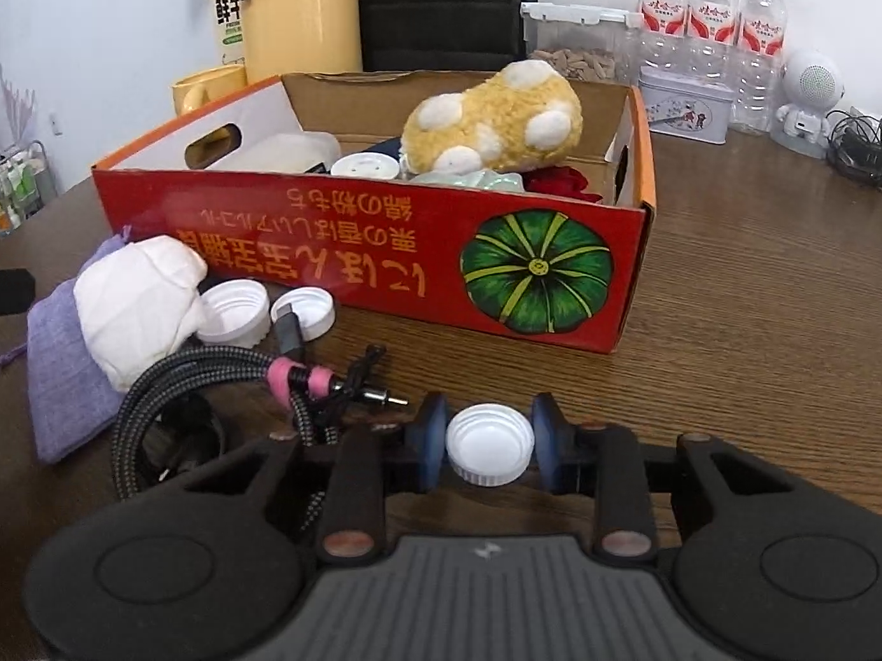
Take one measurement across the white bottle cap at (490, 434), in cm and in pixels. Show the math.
True size ≈ 2.3 cm
Edges: (490, 403), (490, 487)
Size in pixels = 487 - 403 = 84 px
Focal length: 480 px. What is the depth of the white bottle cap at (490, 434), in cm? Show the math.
Distance = focal length × true size / size in pixels = 480 × 2.3 / 84 = 13.1 cm
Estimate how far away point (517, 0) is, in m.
0.46
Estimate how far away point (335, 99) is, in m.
0.39
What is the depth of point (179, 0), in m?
0.67
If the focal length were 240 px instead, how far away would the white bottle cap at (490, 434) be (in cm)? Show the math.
Distance = focal length × true size / size in pixels = 240 × 2.3 / 84 = 6.6 cm
